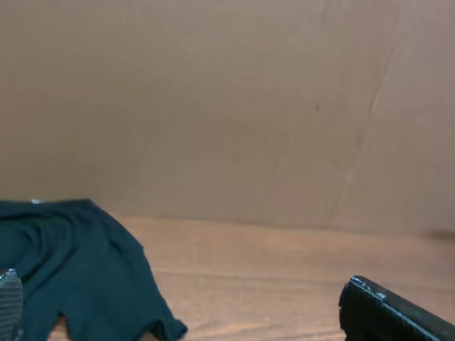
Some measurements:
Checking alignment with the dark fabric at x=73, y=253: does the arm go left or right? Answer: left
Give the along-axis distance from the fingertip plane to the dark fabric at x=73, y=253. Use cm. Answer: approx. 31.1 centimetres
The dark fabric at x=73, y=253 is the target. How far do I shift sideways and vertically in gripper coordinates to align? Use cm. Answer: left: 16.0 centimetres; down: 24.9 centimetres
